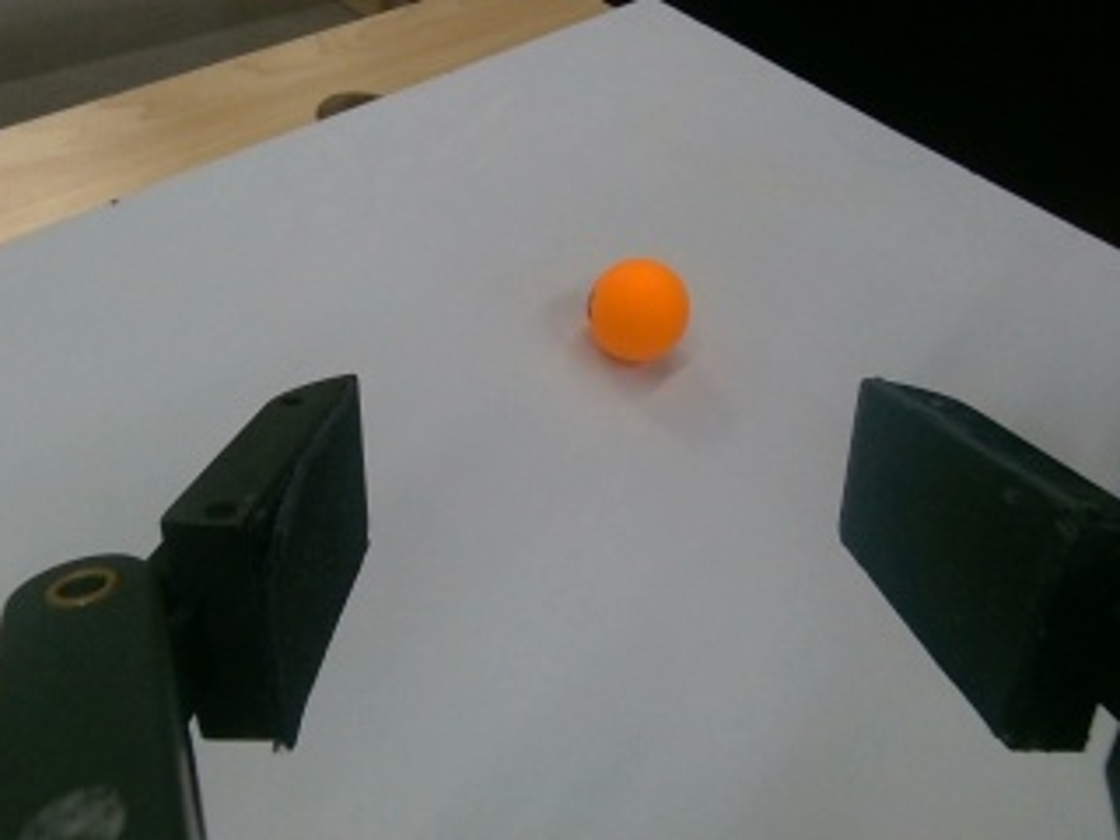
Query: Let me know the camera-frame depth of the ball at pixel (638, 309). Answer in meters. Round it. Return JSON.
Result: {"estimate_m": 0.29}
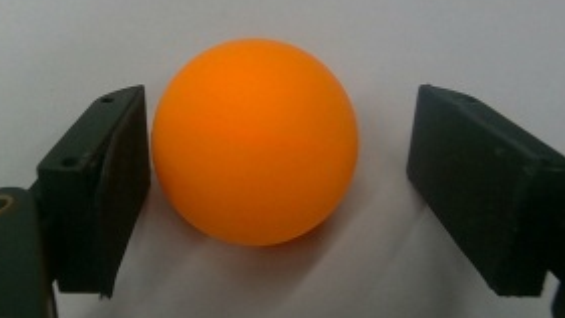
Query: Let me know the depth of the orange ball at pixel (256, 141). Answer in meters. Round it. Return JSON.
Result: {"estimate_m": 0.07}
